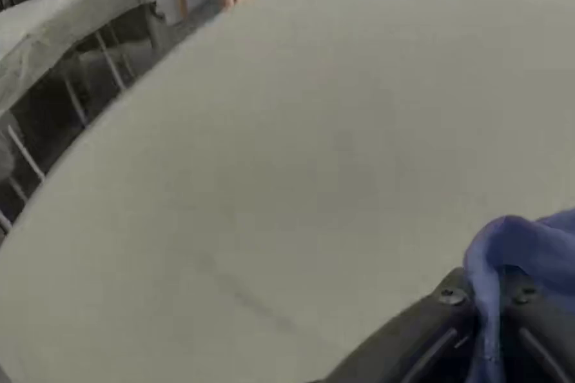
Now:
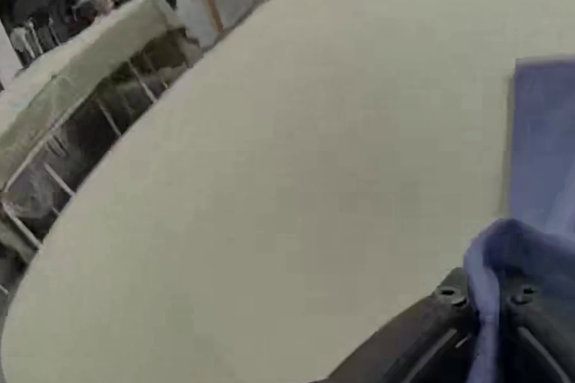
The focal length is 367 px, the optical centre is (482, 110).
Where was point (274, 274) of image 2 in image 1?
[292, 223]
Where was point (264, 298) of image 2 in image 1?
[285, 241]
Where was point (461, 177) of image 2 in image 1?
[440, 158]
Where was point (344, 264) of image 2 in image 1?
[352, 214]
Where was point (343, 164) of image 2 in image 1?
[343, 142]
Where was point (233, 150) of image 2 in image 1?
[238, 124]
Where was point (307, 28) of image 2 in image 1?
[294, 23]
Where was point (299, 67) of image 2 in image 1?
[292, 58]
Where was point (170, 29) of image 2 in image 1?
[141, 3]
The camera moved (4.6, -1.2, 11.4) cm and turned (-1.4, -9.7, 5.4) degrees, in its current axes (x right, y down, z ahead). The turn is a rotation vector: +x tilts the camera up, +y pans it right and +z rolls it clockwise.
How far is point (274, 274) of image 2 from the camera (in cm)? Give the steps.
In image 1: (292, 223)
Lens distortion: too large to triangulate
Estimated depth ≈ 25.2 cm
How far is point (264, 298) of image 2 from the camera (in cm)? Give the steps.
In image 1: (285, 241)
Lens distortion: too large to triangulate
Estimated depth ≈ 23.4 cm
